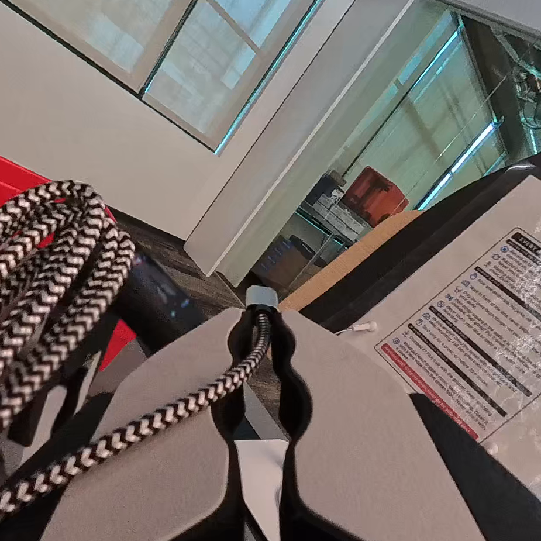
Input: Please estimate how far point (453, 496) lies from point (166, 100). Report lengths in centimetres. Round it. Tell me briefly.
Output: approx 344 cm
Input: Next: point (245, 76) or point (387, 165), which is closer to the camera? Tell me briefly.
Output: Point (245, 76) is in front.
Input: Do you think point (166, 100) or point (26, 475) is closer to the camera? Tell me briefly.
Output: Point (26, 475) is in front.
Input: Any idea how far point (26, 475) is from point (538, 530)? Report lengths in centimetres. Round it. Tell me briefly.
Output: Looks like 8 cm.
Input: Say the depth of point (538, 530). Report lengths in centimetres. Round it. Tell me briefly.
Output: I'd say 6 cm.
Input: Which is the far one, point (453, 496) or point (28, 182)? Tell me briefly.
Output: Point (28, 182) is the farther one.
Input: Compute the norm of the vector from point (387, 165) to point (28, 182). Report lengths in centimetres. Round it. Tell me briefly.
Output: About 478 cm.
